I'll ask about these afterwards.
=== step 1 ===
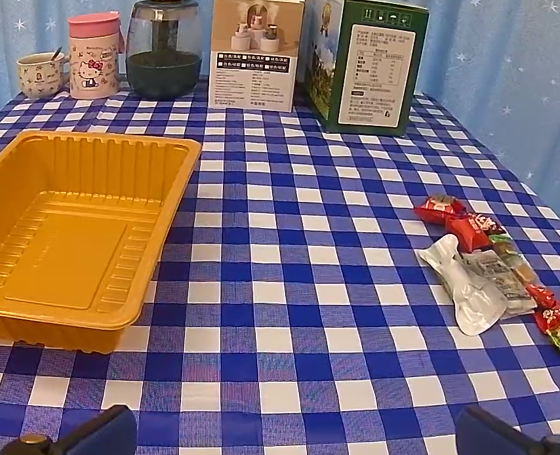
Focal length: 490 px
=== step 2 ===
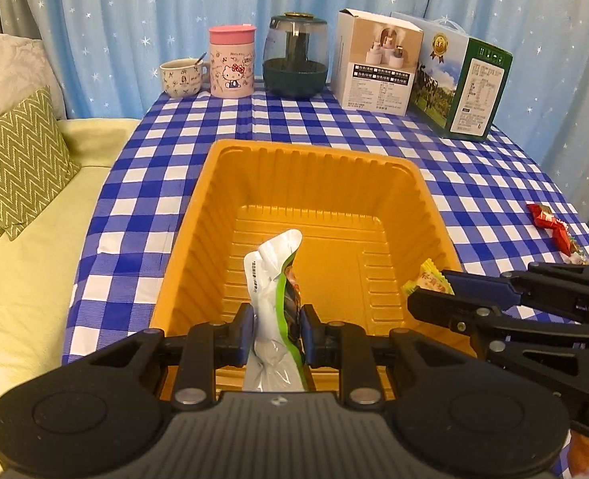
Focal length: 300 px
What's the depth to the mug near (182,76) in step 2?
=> Approx. 18.5 inches
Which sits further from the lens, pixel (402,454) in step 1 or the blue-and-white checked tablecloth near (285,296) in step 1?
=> The blue-and-white checked tablecloth near (285,296) in step 1
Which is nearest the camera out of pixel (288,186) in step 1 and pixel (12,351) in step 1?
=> Pixel (12,351) in step 1
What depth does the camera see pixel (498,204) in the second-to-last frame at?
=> Approx. 23.6 inches
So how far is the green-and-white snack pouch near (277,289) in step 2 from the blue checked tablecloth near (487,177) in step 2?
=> Approx. 17.6 inches
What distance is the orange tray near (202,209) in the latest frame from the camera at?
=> Approx. 8.8 inches
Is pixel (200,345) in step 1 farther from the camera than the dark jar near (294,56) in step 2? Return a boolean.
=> False
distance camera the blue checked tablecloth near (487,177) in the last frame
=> Approx. 16.3 inches
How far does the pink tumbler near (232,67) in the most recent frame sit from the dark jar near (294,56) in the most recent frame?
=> Approx. 4.7 inches
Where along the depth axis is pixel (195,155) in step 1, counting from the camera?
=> Approx. 19.0 inches
